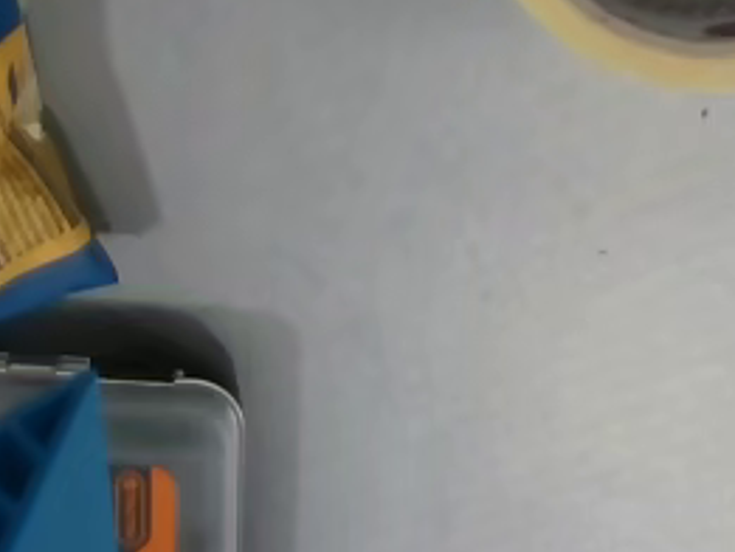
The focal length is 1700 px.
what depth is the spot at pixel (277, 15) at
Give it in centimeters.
36.7
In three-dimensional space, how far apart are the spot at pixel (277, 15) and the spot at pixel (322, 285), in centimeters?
6.2
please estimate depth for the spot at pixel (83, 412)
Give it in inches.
5.7
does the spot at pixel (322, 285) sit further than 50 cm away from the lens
no
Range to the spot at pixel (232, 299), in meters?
0.391
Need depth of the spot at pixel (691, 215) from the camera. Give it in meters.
0.380
